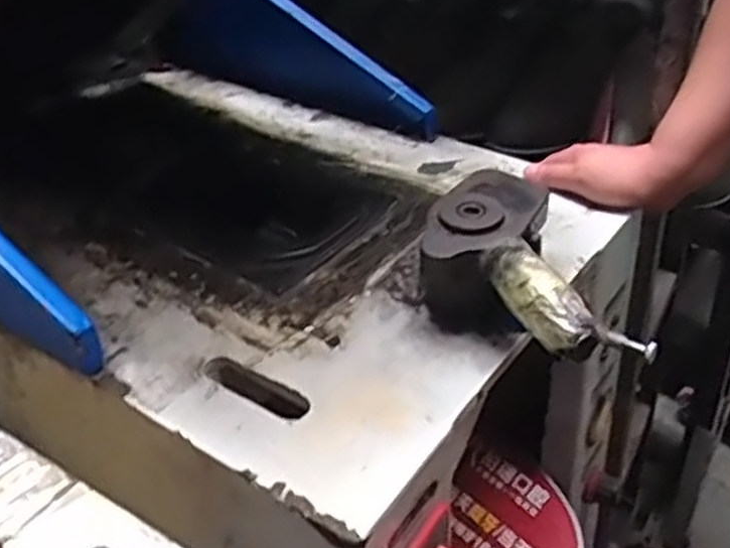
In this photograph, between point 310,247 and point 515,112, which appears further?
point 515,112

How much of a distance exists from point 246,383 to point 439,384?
4.76 inches

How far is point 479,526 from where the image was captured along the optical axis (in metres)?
0.769

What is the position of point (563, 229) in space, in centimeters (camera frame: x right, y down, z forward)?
(15.8, -3.6, 63.0)

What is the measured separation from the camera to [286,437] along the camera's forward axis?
0.476 metres

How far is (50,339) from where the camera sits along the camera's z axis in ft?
1.720

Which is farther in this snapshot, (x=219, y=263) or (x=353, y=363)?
(x=219, y=263)

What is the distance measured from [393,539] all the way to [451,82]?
0.735 m

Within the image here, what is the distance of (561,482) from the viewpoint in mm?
764

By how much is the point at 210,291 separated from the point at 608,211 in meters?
0.322

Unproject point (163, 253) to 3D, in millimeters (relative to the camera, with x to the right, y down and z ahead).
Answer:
(-153, -17, 633)

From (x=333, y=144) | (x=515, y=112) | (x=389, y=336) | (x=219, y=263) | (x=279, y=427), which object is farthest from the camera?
(x=515, y=112)

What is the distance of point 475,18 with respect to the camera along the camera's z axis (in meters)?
1.079

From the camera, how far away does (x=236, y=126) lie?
80.8 cm

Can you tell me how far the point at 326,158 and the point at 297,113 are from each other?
0.106 metres

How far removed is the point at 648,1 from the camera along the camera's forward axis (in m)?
0.955

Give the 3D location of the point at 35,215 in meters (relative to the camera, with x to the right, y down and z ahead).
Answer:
(-0.271, -0.050, 0.689)

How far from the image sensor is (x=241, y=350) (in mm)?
536

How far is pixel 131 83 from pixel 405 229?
0.431 m

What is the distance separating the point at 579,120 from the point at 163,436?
64.0cm

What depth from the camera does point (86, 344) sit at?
0.518 m

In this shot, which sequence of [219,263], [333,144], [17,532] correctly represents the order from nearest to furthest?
[17,532] < [219,263] < [333,144]

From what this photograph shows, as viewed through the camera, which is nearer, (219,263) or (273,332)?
(273,332)
